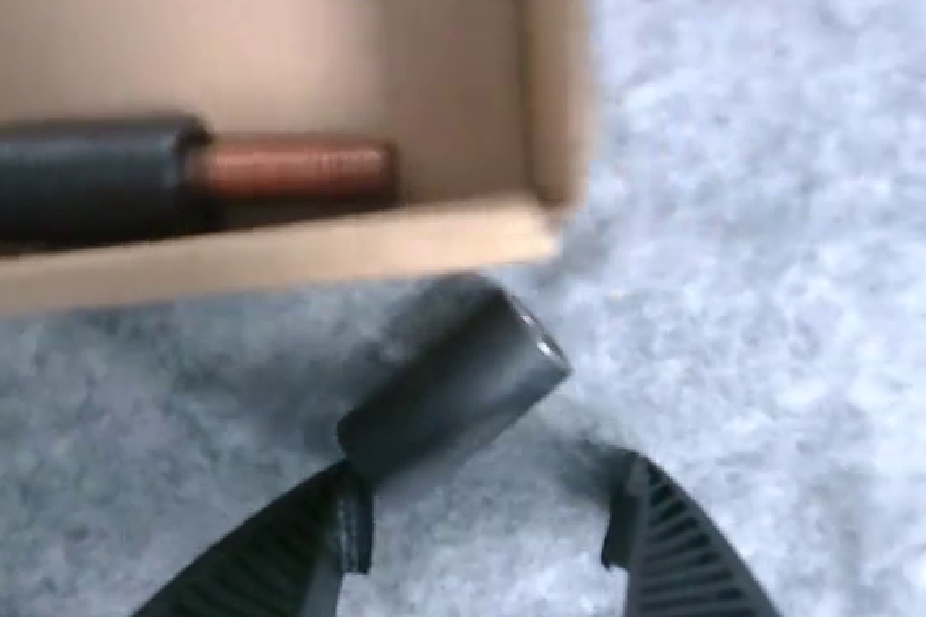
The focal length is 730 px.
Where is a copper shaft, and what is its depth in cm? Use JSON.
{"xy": [269, 167], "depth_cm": 10.5}
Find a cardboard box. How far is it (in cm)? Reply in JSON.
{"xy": [449, 54], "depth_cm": 11.0}
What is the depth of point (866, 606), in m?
0.12
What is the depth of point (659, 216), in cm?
11.0
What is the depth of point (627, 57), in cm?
10.7
